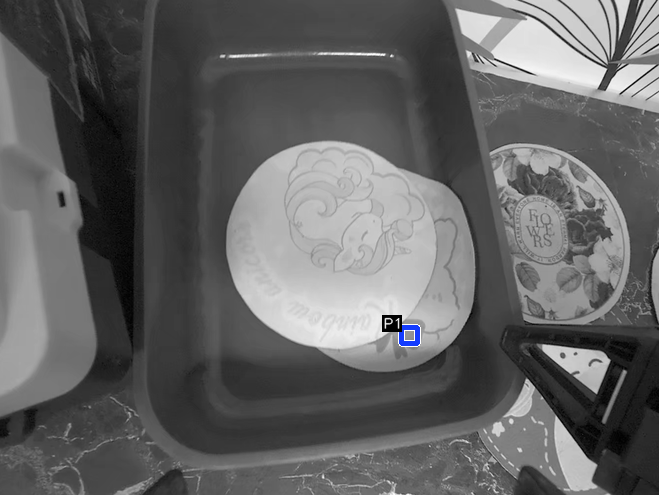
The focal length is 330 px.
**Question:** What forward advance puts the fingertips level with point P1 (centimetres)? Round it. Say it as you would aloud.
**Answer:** sixteen centimetres

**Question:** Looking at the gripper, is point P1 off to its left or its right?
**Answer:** right

